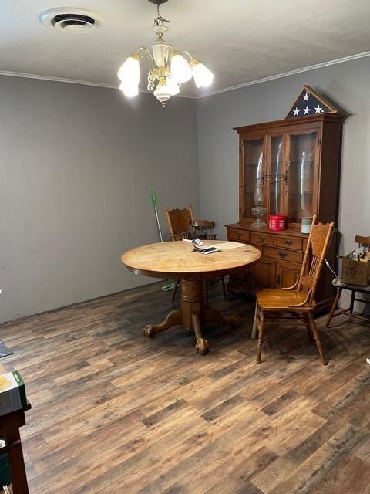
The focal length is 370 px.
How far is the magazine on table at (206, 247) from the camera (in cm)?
330.5
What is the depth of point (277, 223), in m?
3.699
